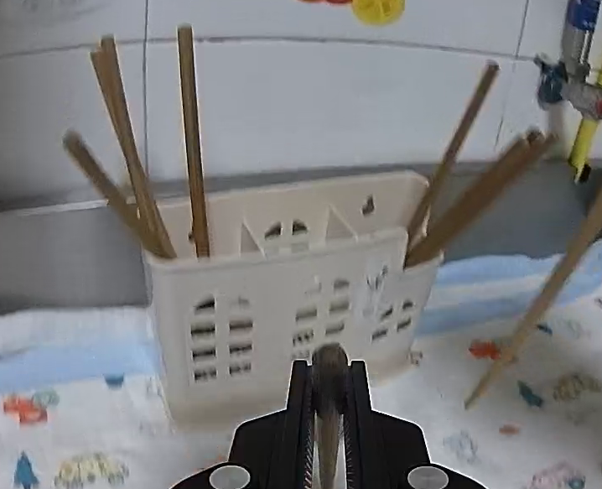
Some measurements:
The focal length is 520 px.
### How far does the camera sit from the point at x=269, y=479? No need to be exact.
0.08 metres

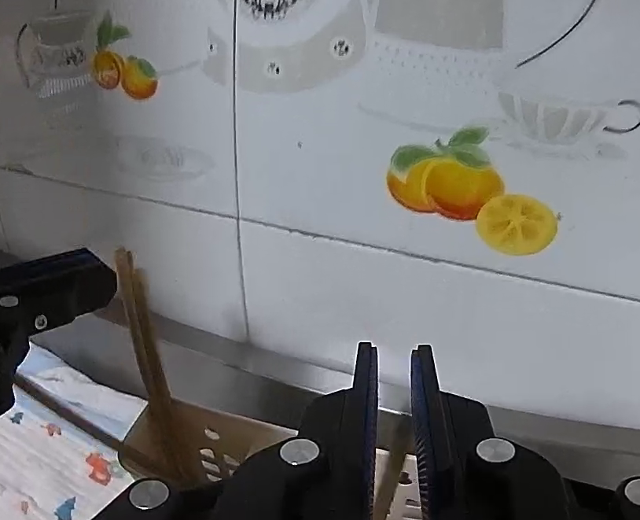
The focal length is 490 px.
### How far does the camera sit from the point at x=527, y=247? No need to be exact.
0.26 metres

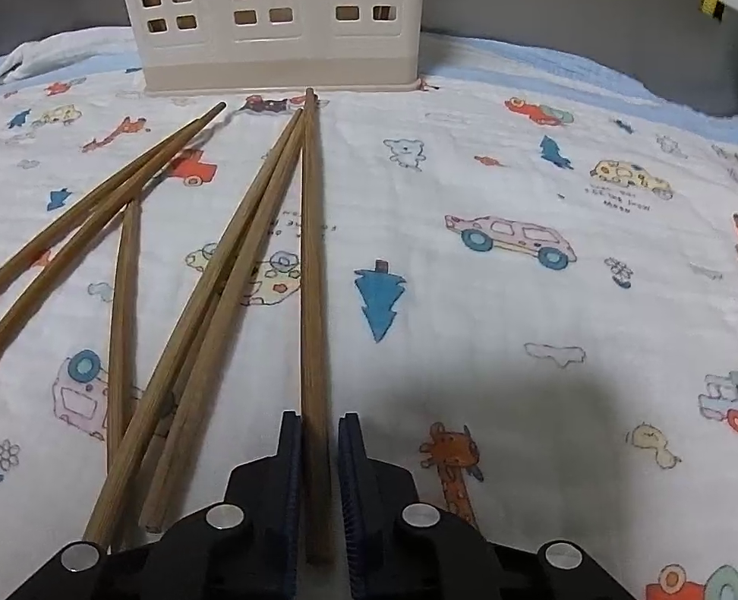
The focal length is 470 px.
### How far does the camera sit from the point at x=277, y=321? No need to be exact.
0.15 metres

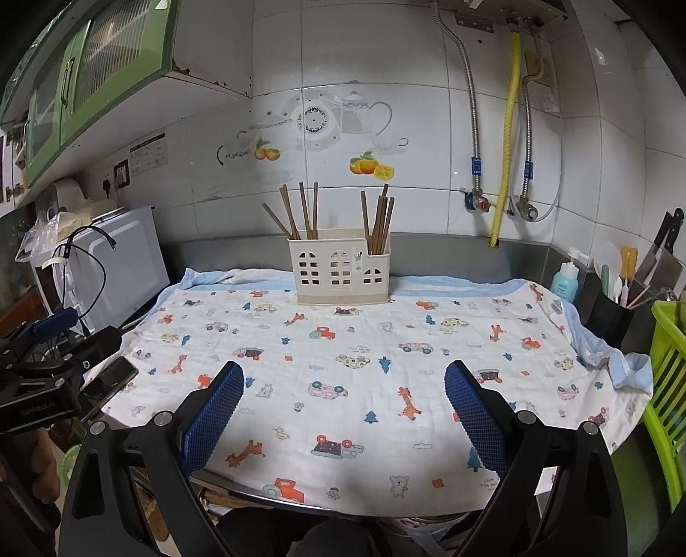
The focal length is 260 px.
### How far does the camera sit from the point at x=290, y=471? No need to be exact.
0.24 metres

